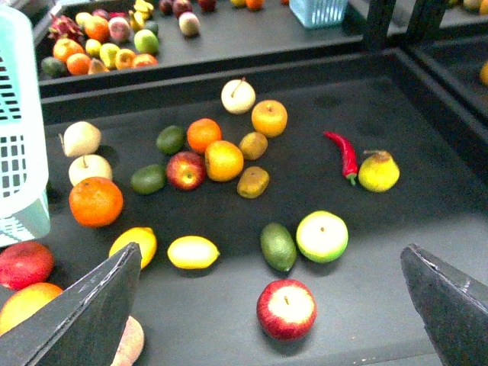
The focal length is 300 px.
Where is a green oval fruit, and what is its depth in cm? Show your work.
Pixel: (278, 245)
Edges: (268, 224), (288, 272)
Size in pixels = sqrt((288 - 268)^2 + (272 - 224)^2) = 52 px
True size ≈ 8.8 cm
Distance = focal length * true size / size in pixels = 300 * 8.8 / 52 = 50.8 cm
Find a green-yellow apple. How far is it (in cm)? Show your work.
Pixel: (322, 237)
Edges: (298, 225), (345, 248)
Size in pixels = sqrt((345 - 298)^2 + (248 - 225)^2) = 52 px
True size ≈ 8.4 cm
Distance = focal length * true size / size in pixels = 300 * 8.4 / 52 = 48.5 cm
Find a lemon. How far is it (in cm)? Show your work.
Pixel: (192, 252)
Edges: (167, 252), (219, 252)
Size in pixels = 219 - 167 = 52 px
True size ≈ 8.7 cm
Distance = focal length * true size / size in pixels = 300 * 8.7 / 52 = 50.2 cm
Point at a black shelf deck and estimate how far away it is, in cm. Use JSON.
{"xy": [427, 221], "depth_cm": 55.8}
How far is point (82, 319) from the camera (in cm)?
7.0
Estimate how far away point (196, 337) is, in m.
0.45
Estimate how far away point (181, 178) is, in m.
0.61
